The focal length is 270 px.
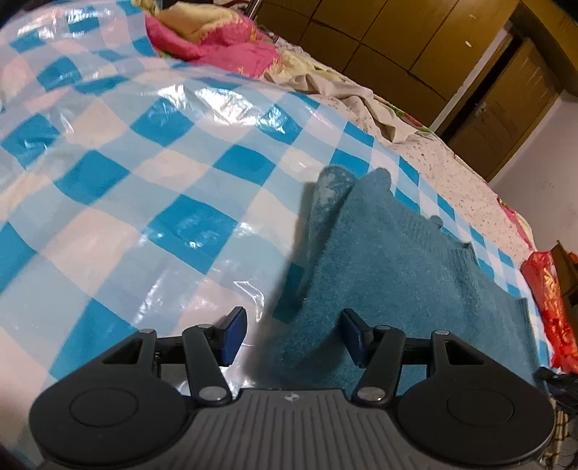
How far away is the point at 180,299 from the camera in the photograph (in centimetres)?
15.6

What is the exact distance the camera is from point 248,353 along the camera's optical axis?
0.512ft

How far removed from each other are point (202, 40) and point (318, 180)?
51.6 centimetres

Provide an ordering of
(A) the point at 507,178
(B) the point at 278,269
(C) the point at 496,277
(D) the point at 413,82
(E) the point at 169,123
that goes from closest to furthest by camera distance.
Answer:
(B) the point at 278,269 → (E) the point at 169,123 → (C) the point at 496,277 → (D) the point at 413,82 → (A) the point at 507,178

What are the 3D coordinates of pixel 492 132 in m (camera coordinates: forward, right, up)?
(1.944, 2.011, 1.191)

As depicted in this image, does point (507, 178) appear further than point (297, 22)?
Yes

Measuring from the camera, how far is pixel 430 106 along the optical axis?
5.592 feet

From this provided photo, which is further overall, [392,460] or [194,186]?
[194,186]

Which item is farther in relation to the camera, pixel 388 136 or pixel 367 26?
pixel 367 26

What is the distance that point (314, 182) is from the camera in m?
0.305

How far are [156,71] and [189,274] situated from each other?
0.283 meters

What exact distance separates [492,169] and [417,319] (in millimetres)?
3120

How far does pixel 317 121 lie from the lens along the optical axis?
1.244 feet

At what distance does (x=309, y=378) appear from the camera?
0.138 m

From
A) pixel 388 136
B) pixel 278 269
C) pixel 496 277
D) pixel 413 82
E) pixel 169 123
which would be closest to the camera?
pixel 278 269

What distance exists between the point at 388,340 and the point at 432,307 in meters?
0.141

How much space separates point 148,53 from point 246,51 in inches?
9.49

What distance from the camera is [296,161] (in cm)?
31.3

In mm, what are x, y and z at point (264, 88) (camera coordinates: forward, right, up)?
(345, -40, 240)

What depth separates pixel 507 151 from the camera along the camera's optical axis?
6.747ft

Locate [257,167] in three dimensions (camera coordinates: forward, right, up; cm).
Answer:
(27.3, -3.6, 8.9)

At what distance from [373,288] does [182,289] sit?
0.418 ft

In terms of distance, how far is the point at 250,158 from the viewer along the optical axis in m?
0.276
